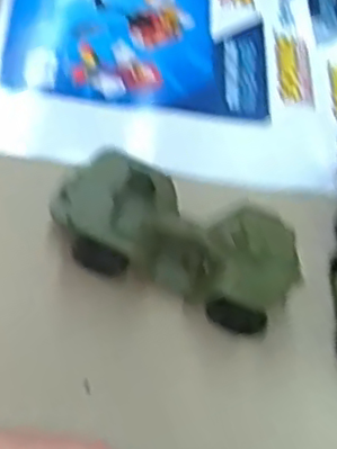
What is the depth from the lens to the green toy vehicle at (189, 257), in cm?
56.4
